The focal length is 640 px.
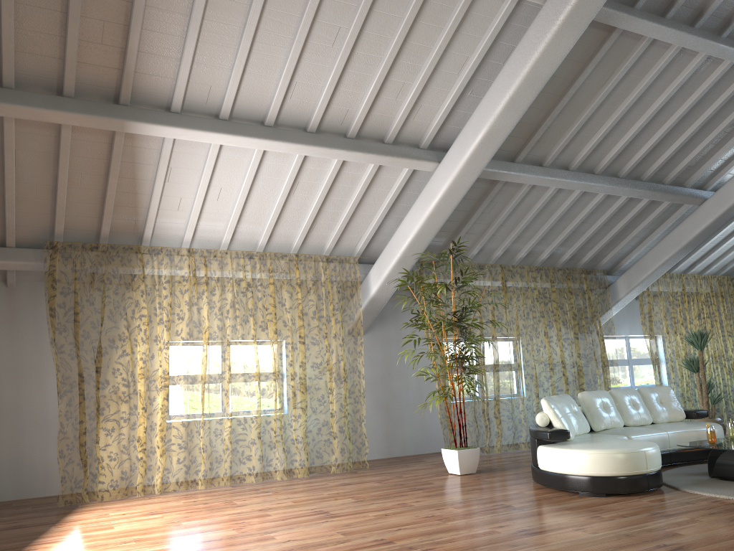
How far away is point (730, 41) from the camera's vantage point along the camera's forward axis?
21.3 ft

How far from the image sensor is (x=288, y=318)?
1225 centimetres

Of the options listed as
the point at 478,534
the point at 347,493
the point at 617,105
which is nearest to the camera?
the point at 478,534

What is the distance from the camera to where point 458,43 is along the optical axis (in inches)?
229

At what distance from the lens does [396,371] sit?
8.90 metres

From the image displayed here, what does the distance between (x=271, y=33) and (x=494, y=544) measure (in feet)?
13.7

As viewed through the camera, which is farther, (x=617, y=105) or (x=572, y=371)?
(x=572, y=371)

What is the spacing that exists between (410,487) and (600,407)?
7.43ft

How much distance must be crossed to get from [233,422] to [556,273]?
297 inches

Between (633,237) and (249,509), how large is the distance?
6.90 m

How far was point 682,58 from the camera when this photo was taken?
6.71 meters

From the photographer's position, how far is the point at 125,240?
22.4ft

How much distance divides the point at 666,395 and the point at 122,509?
19.4 feet

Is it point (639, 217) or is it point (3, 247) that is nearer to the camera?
point (3, 247)

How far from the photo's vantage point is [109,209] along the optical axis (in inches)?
249

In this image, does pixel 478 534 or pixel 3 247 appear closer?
pixel 478 534

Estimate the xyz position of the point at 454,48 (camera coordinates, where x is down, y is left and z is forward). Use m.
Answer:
(-2.09, -0.81, 5.85)

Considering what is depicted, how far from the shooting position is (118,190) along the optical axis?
20.4 ft

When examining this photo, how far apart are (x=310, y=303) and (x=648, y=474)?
29.0ft

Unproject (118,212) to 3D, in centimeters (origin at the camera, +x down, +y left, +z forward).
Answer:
(-65, 253, 647)

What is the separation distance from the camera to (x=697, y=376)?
29.8 ft

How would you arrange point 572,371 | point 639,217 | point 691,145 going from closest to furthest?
point 691,145, point 639,217, point 572,371

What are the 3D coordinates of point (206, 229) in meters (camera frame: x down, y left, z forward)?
(-0.51, 1.77, 7.02)
